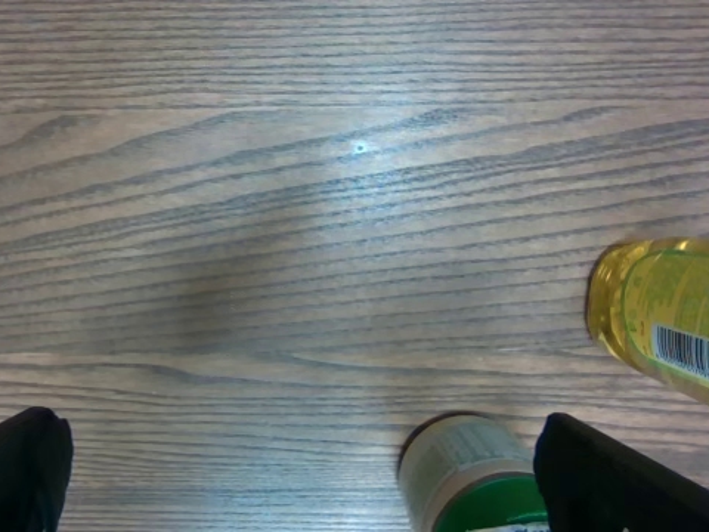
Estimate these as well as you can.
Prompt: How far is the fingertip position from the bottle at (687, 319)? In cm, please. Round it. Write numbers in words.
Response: seventeen centimetres

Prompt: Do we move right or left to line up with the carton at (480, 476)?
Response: right

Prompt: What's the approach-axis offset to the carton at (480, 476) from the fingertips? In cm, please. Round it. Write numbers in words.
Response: six centimetres

